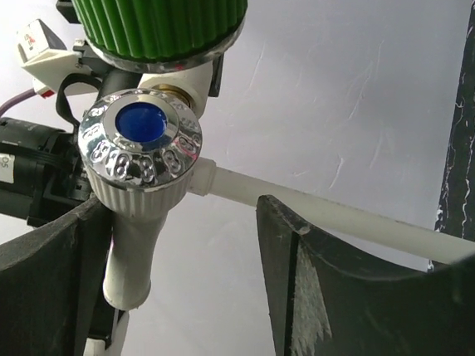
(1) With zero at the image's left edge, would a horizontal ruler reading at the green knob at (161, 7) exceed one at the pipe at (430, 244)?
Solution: no
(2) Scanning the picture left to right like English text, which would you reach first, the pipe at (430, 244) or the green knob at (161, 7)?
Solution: the green knob
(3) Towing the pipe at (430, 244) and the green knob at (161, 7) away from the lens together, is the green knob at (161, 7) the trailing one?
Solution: yes
